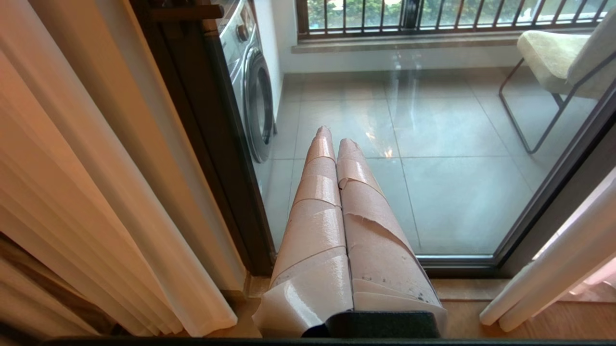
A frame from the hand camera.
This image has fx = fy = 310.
What is the distance between the camera and the point at (262, 263)? Answer in centimeters.
Answer: 115.8 cm
How far is the point at (262, 268) from the point at (262, 263)? Answer in centimeters.
Answer: 3.6 cm
Where along the depth axis is the point at (262, 268), counting from the camera? Answer in centimeters.
Answer: 118.4 cm
